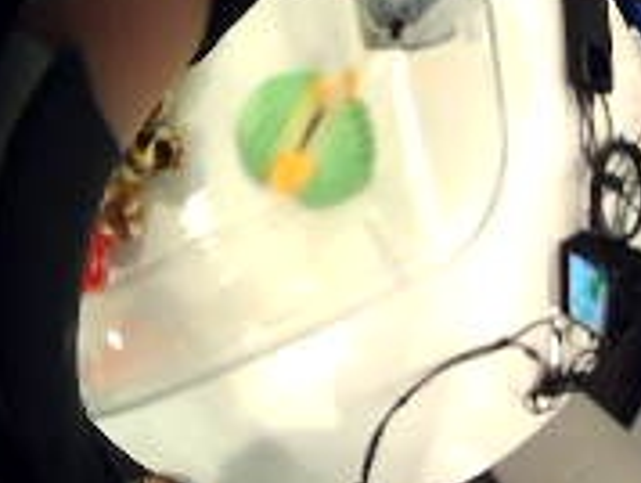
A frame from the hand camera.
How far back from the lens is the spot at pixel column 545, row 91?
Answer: 23.6 cm
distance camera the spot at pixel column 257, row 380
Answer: 30.5 cm
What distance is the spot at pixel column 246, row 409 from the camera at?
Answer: 31.7 cm
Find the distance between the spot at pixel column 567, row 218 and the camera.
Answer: 29.0 cm
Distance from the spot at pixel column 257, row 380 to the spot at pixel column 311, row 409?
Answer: 7.6 cm
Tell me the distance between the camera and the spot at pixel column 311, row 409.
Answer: 32.6 cm
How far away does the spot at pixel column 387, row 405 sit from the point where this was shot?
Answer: 34.0 cm
